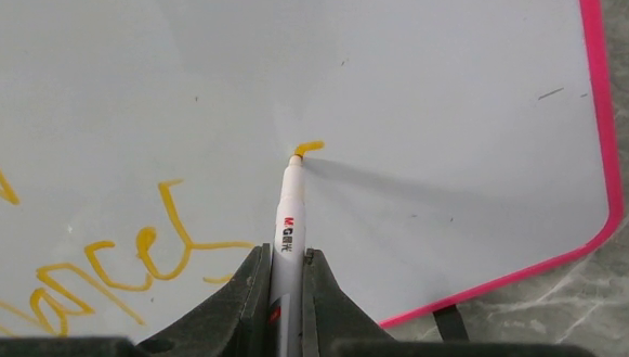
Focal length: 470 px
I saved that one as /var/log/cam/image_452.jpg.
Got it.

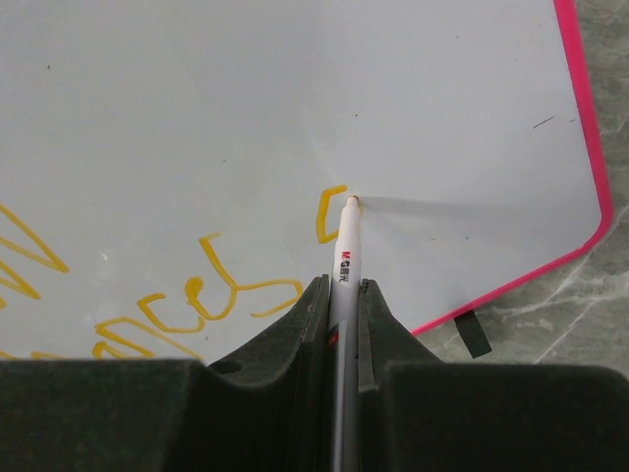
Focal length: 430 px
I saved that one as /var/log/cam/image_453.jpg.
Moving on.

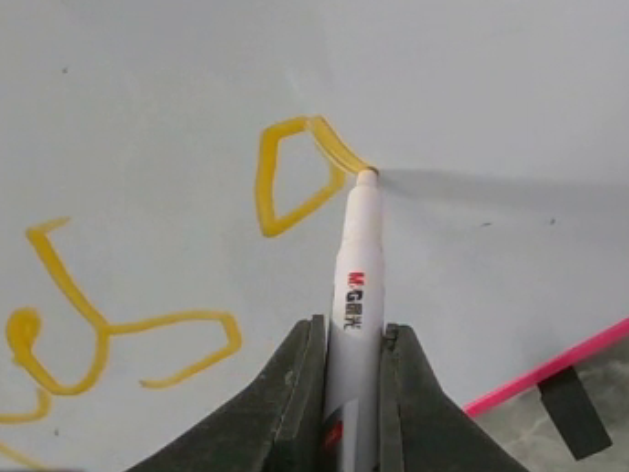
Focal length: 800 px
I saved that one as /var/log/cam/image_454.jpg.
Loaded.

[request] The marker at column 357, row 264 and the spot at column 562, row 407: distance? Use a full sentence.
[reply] A string stretched from the marker at column 357, row 264 to the spot at column 562, row 407 would measure 4.7 inches.
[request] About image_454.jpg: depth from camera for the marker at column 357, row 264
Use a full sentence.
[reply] The distance from the camera to the marker at column 357, row 264 is 5.9 inches.
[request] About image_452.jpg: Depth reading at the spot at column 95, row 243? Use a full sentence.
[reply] The distance from the camera to the spot at column 95, row 243 is 8.2 inches.
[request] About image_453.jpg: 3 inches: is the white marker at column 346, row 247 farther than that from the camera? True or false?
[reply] True.
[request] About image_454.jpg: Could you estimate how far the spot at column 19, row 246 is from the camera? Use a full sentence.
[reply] The estimated depth of the spot at column 19, row 246 from the camera is 7.5 inches.
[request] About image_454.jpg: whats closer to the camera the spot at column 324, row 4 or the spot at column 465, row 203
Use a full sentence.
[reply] Of the spot at column 324, row 4 and the spot at column 465, row 203, the one in front from the camera's view is the spot at column 324, row 4.
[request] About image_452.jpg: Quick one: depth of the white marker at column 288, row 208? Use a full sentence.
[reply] The estimated depth of the white marker at column 288, row 208 from the camera is 6.0 inches.
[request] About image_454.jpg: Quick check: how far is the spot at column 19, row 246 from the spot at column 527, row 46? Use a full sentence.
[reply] The spot at column 19, row 246 and the spot at column 527, row 46 are 4.9 inches apart.
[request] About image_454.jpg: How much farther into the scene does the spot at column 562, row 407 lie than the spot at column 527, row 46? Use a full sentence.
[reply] Relative to the spot at column 527, row 46, the spot at column 562, row 407 is further back by 2.6 inches.
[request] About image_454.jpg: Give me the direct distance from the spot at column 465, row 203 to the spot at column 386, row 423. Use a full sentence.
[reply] The real-world distance between the spot at column 465, row 203 and the spot at column 386, row 423 is approximately 4.6 inches.
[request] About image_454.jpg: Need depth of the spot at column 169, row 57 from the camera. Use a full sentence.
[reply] As far as I can tell, the spot at column 169, row 57 is 6.4 inches from the camera.
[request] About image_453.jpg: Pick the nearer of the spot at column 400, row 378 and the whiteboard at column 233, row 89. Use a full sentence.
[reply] Comparing how far the spot at column 400, row 378 and the whiteboard at column 233, row 89 are from the camera, the nearer is the spot at column 400, row 378.
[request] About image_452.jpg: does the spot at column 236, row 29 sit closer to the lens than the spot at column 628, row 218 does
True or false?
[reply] True.
